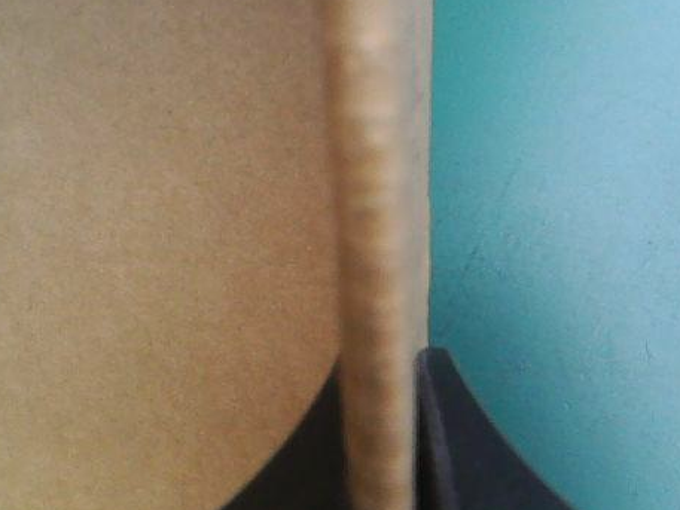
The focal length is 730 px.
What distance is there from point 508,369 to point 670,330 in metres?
0.081

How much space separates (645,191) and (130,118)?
29.5 centimetres

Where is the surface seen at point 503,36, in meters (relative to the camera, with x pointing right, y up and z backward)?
(0.094, 0.126, -0.413)

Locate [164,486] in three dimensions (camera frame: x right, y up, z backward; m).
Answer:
(-0.042, -0.056, -0.186)

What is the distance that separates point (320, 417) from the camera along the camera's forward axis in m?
0.096

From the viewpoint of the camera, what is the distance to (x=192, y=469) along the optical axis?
0.603 ft

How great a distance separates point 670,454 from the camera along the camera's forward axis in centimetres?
34.5

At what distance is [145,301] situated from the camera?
0.556 ft

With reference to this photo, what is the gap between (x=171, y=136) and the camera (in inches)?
6.16

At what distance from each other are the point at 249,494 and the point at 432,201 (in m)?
0.337

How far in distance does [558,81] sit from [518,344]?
0.482 feet

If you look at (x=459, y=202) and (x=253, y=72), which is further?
(x=459, y=202)

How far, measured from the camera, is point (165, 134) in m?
0.156

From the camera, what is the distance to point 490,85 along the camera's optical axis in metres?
0.409

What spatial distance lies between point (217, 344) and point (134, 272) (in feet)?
0.080

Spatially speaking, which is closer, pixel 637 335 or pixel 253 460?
pixel 253 460

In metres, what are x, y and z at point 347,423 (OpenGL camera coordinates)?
(0.001, -0.021, -0.095)

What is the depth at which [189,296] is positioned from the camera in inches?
6.61

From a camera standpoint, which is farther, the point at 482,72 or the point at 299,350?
the point at 482,72

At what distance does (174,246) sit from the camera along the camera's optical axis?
16.4 cm

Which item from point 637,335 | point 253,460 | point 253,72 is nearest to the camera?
point 253,72

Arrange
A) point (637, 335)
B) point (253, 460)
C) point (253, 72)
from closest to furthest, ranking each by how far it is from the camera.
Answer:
point (253, 72) → point (253, 460) → point (637, 335)
